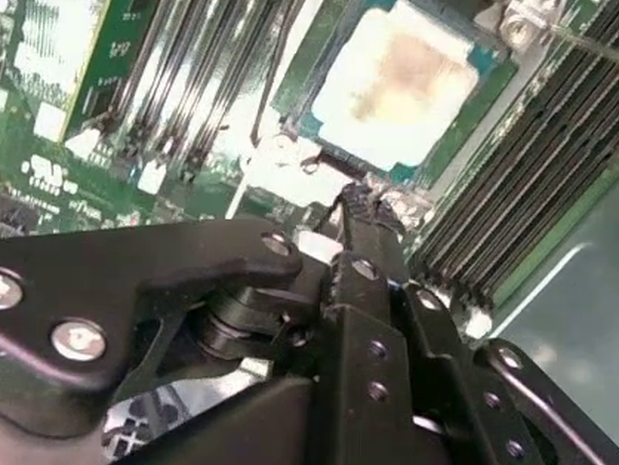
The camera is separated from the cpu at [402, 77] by 7.4 in.
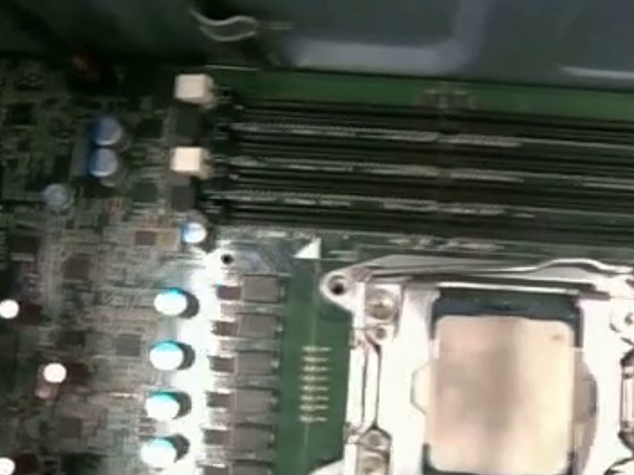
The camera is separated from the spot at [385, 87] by 8.4 in.
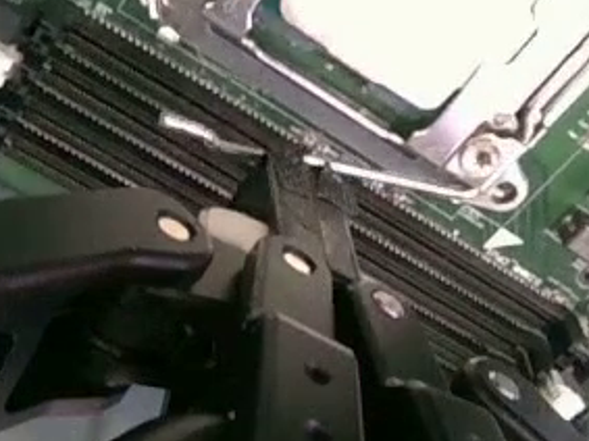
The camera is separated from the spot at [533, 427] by 4.4 in.
